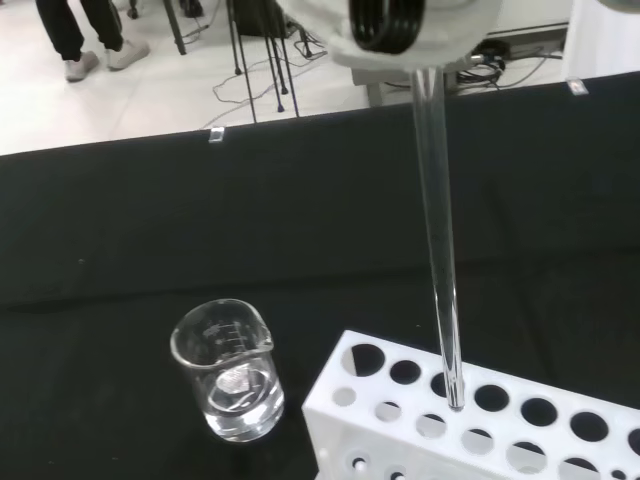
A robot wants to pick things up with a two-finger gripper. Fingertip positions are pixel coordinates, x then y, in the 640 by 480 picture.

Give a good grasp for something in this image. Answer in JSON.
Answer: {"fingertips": [[168, 379], [279, 332]]}

